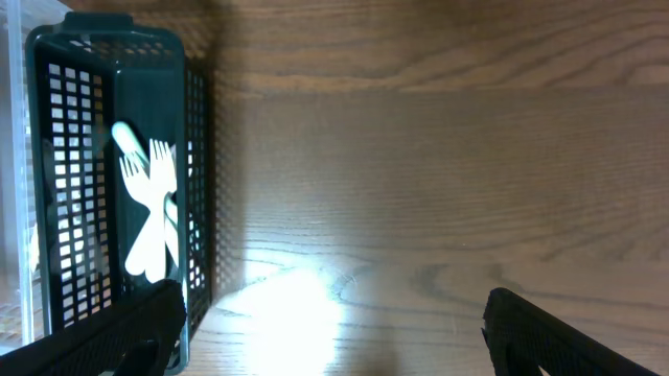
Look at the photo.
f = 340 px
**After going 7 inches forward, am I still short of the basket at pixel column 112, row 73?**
Yes.

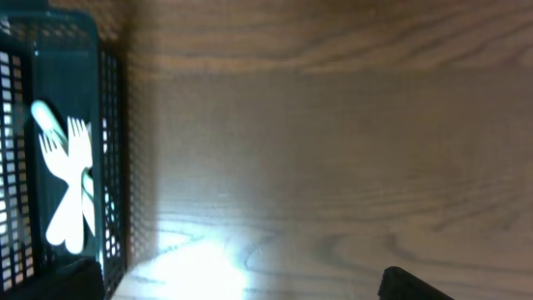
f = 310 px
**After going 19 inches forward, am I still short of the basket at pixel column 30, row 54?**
No.

